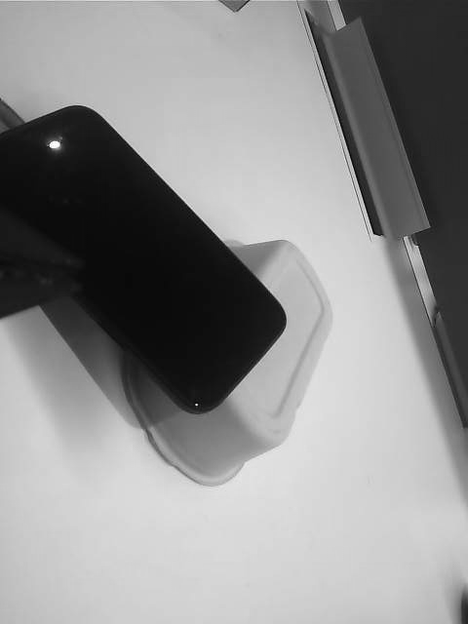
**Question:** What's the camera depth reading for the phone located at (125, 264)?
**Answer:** roughly 21.1 centimetres

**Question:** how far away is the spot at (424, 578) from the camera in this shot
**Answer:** roughly 45.2 centimetres

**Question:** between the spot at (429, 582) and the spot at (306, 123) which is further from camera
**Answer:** the spot at (306, 123)

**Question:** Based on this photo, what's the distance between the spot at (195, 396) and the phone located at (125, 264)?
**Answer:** roughly 7.1 centimetres

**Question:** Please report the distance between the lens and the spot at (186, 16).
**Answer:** roughly 40.7 centimetres

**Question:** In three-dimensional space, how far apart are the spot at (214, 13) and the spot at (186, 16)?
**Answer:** roughly 6.0 centimetres

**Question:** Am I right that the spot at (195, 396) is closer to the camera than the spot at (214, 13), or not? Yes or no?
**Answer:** yes

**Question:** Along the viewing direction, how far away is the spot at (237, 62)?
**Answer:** roughly 45.9 centimetres

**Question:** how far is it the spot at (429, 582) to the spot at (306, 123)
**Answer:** roughly 53.9 centimetres

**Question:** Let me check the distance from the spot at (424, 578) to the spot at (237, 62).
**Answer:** roughly 56.1 centimetres

